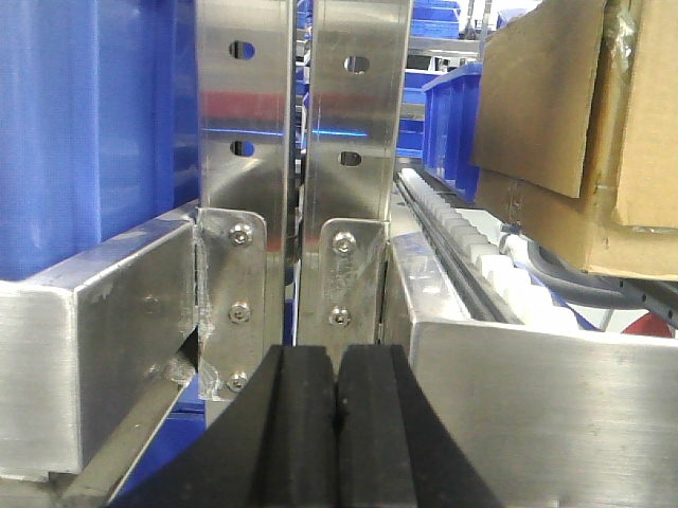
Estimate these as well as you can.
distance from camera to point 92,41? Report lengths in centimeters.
roughly 21.1 centimeters
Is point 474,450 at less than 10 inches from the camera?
yes
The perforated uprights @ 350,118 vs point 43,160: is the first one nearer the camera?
no
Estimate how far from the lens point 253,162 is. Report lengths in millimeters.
roughly 272 millimeters
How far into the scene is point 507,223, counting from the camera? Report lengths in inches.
roughly 20.2 inches
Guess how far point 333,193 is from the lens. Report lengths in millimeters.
roughly 279 millimeters
